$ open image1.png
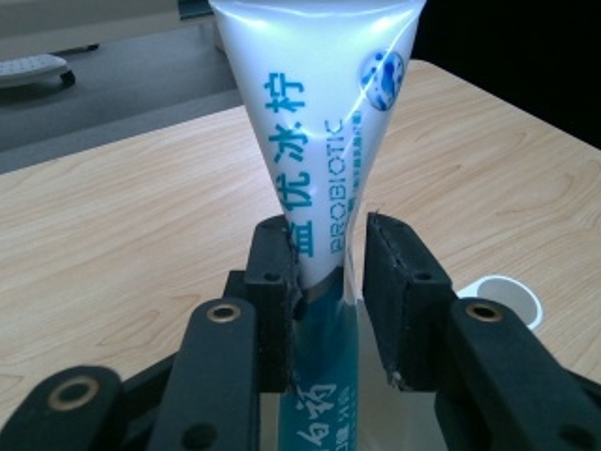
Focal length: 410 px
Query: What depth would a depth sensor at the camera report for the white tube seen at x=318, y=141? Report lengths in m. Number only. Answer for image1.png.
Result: 0.080
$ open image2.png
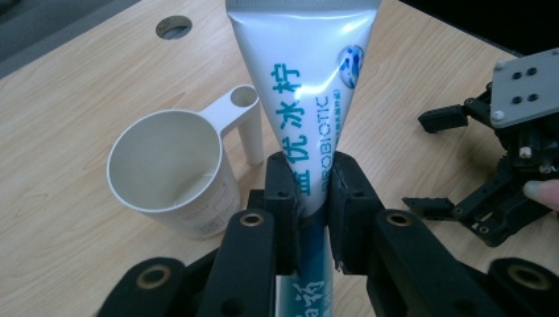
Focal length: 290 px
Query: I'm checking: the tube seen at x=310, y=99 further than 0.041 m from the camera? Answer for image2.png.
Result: Yes.
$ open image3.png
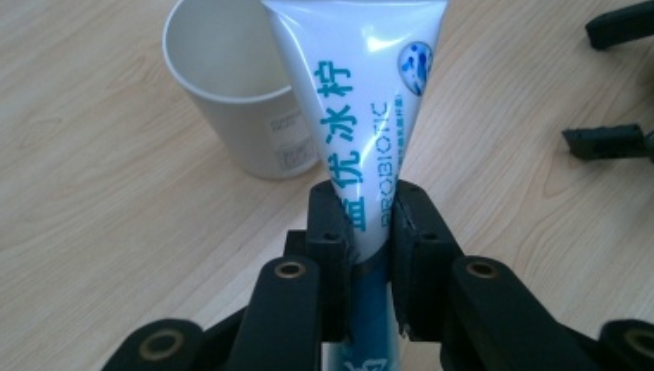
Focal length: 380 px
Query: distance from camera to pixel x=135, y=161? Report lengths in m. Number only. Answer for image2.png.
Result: 0.210
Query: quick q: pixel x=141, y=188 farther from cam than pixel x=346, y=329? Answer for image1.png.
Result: Yes.
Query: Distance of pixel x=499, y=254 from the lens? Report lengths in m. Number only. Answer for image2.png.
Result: 0.243
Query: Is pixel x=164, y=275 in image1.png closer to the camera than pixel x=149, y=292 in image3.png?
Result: No.
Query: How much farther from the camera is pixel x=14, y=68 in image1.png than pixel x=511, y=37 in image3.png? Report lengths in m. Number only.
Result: 1.210
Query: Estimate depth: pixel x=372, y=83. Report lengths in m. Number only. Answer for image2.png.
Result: 0.333
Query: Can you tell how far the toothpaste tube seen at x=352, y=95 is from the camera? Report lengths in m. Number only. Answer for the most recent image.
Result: 0.083
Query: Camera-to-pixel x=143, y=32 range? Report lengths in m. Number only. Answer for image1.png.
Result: 1.241
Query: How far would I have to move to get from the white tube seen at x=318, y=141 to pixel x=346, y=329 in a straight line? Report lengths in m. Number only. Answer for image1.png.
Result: 0.046
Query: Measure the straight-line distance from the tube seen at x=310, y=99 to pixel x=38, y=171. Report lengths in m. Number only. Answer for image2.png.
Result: 0.335
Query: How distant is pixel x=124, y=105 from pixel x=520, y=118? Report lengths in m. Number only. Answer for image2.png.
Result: 0.363
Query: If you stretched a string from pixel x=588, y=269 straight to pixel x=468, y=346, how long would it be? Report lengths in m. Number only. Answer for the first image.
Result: 0.275
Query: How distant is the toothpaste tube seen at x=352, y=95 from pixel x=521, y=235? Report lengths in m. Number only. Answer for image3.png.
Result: 0.191
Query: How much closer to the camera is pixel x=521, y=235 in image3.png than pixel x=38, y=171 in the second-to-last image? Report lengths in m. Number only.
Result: 0.064
